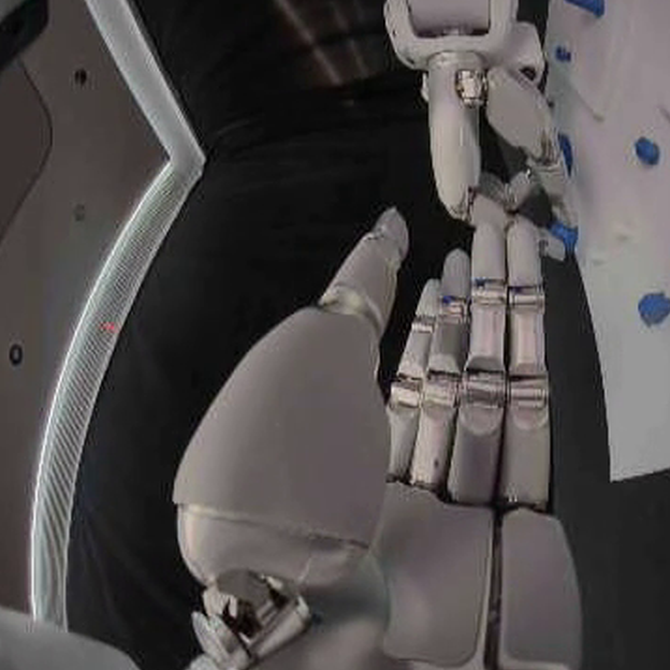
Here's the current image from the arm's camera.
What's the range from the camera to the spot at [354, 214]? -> about 0.98m
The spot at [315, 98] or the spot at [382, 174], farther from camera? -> the spot at [315, 98]
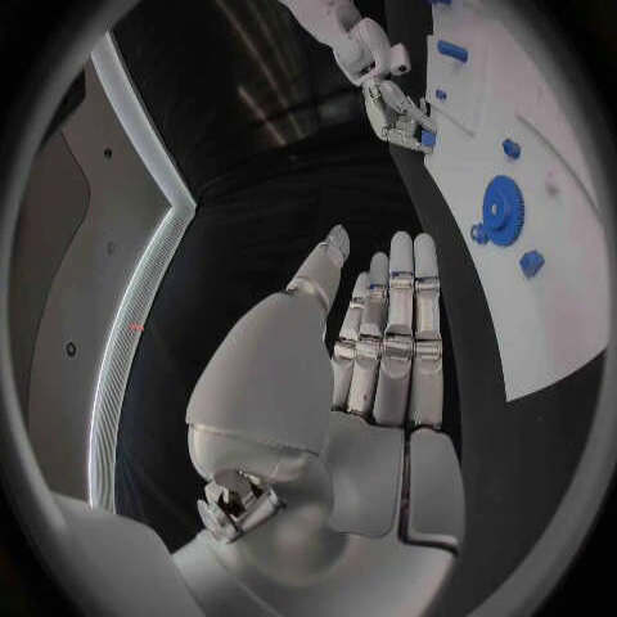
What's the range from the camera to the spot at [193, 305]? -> about 0.97m
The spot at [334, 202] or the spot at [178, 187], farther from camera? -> the spot at [178, 187]
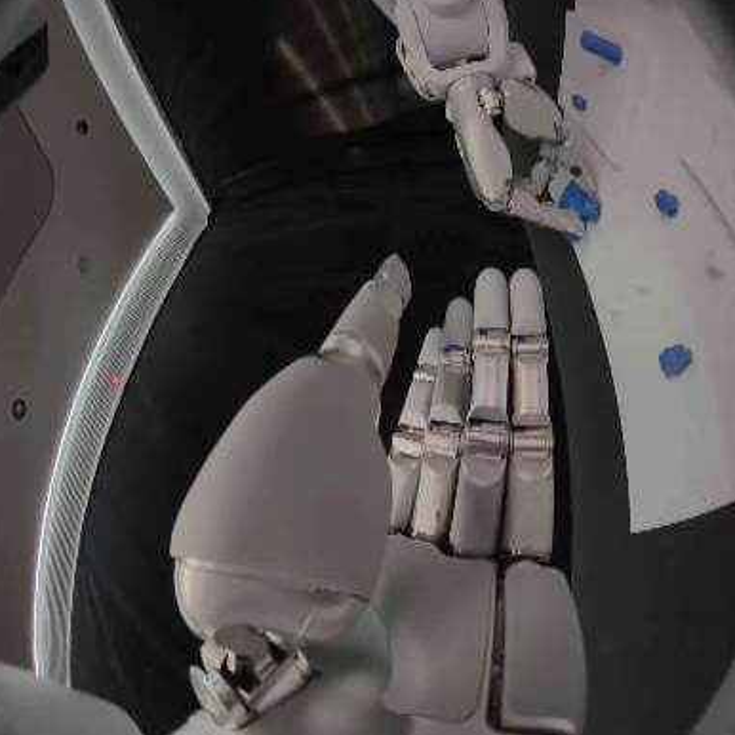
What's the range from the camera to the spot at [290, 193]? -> about 1.37m
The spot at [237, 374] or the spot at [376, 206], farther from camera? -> the spot at [376, 206]
